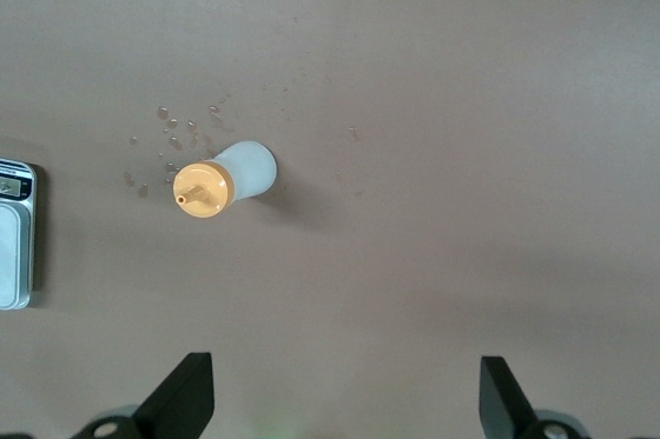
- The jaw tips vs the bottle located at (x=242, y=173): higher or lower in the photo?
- lower
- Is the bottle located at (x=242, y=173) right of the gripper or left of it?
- left
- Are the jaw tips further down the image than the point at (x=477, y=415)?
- no
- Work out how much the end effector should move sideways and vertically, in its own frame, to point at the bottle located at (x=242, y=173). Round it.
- left: 13 centimetres / up: 5 centimetres
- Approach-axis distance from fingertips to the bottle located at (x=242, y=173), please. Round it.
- 33 centimetres
